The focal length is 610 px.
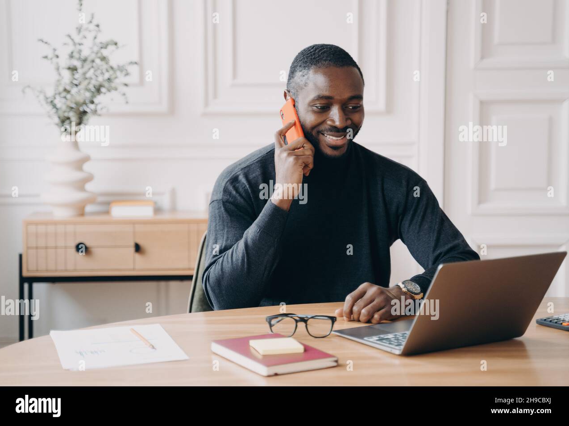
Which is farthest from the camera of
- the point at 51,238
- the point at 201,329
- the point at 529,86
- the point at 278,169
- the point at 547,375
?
the point at 529,86

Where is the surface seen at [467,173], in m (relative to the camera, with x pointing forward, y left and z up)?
(3.25, -0.97, 0.21)

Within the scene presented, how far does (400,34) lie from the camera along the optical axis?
3193 mm

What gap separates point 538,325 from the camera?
1302 mm

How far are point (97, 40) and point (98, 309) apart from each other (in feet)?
4.52

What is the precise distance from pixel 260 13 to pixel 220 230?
1.80 meters

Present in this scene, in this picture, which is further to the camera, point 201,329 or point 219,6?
point 219,6

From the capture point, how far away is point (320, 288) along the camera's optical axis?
1708mm

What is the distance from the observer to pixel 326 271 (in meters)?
1.72

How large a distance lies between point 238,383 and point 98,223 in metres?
2.01

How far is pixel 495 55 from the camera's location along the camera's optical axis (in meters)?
3.23

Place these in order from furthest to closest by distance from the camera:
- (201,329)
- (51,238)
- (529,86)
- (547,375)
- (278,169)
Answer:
(529,86) > (51,238) > (278,169) > (201,329) > (547,375)

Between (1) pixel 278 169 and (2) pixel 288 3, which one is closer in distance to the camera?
(1) pixel 278 169

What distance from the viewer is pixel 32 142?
3088mm

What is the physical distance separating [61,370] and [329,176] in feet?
3.43

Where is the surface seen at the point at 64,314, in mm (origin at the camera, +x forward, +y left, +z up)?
(3144, 1134, -524)

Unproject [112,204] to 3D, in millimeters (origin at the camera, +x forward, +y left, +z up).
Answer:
(2866, 805, 39)

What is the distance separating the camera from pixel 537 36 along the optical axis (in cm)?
321

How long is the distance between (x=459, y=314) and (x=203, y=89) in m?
2.35

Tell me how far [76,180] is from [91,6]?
3.02 ft

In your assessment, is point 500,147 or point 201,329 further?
point 500,147

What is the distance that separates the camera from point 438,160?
3.21 metres

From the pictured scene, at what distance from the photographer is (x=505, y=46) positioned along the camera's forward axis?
10.6ft
